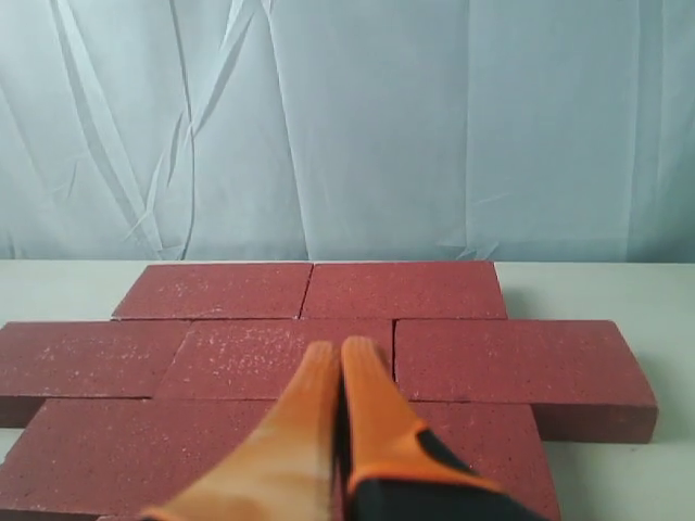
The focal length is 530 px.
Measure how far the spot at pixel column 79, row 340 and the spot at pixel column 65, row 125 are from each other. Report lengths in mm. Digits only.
338
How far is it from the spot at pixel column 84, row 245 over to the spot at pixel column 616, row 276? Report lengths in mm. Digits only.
820
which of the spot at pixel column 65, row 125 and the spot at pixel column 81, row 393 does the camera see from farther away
spot at pixel column 65, row 125
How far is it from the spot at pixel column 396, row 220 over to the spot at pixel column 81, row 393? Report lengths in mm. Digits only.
451
